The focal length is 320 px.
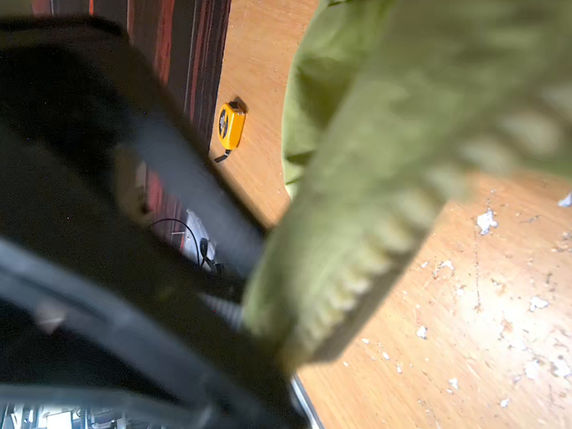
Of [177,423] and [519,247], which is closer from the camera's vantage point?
[177,423]

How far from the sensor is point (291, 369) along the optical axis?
2.32 inches

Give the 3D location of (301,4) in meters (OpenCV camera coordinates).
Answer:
(0.014, -0.203, 0.327)

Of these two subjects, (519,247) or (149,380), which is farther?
(519,247)

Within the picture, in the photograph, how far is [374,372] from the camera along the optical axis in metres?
0.265

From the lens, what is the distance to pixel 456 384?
0.697 ft

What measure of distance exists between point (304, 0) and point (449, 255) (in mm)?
263

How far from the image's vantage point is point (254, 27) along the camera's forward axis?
16.39 inches

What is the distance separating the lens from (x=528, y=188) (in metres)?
0.177

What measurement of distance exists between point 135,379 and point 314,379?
31.3cm

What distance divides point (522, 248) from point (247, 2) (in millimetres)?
420

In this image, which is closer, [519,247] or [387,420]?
[519,247]

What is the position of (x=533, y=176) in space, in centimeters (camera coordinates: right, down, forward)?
(11.5, -1.8, 17.5)

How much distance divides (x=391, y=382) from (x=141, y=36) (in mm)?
576

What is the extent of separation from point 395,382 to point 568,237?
14.0 centimetres

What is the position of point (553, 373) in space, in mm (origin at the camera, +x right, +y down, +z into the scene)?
(119, 67, 174)

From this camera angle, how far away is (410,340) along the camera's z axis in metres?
0.237

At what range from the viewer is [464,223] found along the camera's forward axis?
0.666 ft

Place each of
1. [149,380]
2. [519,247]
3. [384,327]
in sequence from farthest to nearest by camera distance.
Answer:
[384,327] → [519,247] → [149,380]

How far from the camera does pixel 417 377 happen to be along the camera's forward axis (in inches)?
9.23

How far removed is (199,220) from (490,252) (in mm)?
182

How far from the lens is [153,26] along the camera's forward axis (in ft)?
1.669

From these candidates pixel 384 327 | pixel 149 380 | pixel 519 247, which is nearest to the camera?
pixel 149 380
